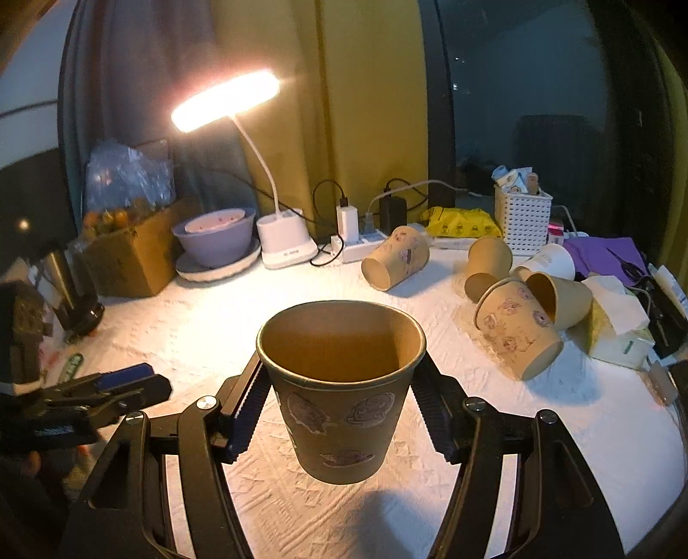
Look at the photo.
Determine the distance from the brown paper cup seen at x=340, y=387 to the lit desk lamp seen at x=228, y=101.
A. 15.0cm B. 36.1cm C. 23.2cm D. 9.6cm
B
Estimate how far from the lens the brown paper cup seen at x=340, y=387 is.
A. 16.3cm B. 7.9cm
B
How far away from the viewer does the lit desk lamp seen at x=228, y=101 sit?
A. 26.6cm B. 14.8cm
A
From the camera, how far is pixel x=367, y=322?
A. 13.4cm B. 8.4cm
A
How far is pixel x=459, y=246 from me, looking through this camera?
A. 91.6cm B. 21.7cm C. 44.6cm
C
